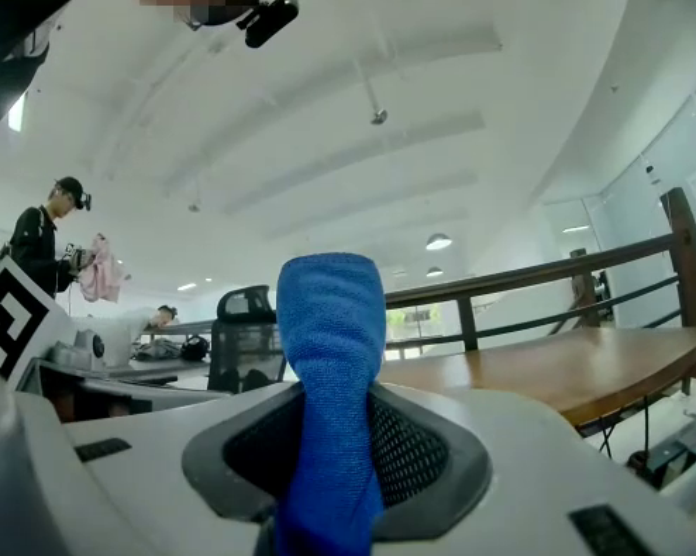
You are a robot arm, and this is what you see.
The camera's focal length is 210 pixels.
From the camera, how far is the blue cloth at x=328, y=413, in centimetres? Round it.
about 9 centimeters

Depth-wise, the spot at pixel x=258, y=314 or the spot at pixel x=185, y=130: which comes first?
the spot at pixel x=258, y=314

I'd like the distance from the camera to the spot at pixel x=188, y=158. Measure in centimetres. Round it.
about 251 centimeters

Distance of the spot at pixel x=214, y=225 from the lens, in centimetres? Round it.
about 423 centimeters

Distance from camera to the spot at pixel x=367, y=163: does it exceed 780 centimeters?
no

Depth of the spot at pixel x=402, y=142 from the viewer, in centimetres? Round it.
about 312 centimeters

